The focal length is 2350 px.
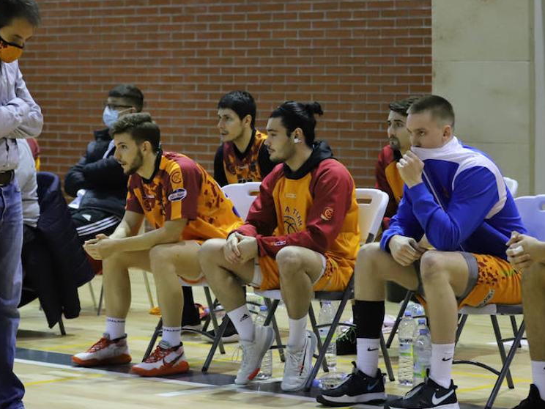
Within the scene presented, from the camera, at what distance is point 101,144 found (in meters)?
15.5

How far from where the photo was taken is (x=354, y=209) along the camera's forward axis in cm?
1102

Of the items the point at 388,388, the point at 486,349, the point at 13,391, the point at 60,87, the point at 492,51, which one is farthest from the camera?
the point at 60,87

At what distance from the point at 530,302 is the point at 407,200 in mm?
1298

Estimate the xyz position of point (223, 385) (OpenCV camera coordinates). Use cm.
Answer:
(-23, 84, 1083)

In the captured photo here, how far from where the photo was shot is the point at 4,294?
335 inches

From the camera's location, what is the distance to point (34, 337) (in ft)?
45.2

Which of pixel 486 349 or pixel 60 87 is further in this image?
pixel 60 87

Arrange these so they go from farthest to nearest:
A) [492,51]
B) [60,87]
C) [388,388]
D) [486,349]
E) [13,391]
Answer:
[60,87] > [492,51] > [486,349] > [388,388] > [13,391]

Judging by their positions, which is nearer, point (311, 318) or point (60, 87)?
point (311, 318)

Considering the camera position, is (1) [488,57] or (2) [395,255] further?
(1) [488,57]

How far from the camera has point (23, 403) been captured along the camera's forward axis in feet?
32.3

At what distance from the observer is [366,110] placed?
18038mm

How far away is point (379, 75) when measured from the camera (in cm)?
1790

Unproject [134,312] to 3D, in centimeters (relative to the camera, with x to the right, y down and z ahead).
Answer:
(-91, 71, 1551)

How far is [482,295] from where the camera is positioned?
9643 millimetres

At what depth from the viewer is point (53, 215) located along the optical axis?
13260mm

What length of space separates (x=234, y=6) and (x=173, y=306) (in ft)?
25.9

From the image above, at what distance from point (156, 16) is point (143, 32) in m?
0.21

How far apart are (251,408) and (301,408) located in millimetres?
213

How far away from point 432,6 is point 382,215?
252 inches

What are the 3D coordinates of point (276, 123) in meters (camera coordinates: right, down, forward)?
(0.02, -0.37, 10.71)

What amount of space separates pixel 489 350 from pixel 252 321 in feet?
6.44
